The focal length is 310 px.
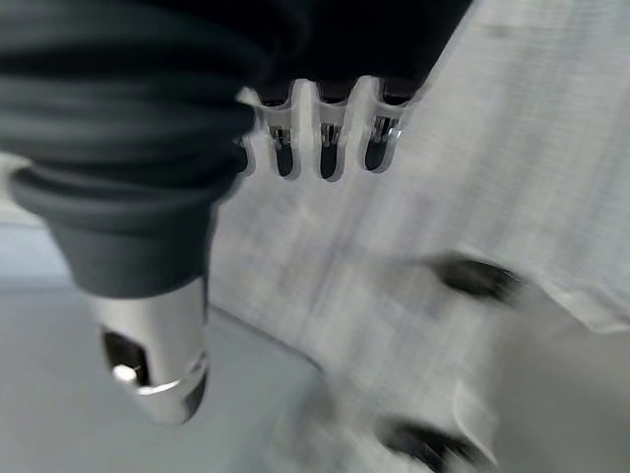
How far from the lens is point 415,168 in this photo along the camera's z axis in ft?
1.95

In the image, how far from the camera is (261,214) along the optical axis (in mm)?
711

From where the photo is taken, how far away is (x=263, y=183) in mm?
712

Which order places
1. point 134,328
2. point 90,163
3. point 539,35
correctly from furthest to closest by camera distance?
point 539,35 → point 134,328 → point 90,163

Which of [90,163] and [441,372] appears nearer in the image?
[90,163]

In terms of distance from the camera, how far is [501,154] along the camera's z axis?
0.54 meters

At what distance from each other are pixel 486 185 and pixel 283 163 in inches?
20.04

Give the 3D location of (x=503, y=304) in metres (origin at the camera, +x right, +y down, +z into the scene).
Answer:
(0.346, 0.092, 0.532)

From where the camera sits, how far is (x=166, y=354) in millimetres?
80

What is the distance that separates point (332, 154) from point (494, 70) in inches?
22.57

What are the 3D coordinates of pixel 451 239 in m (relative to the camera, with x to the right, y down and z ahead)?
(0.274, -0.020, 0.566)

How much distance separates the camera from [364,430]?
61.0 centimetres

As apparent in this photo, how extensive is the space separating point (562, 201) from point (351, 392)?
0.50 m

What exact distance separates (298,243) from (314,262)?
54mm

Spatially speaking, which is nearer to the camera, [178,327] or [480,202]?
[178,327]

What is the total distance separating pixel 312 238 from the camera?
26.08 inches

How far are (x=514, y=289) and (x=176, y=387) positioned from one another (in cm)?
59.1

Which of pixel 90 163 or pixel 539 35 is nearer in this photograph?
pixel 90 163

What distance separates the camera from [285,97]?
4.03 inches

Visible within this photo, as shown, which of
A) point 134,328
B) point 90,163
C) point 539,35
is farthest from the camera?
point 539,35

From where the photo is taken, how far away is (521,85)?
1.761 ft

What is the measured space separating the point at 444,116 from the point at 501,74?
0.11 meters

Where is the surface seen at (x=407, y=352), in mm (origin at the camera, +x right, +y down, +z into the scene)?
(200, 191, 587)
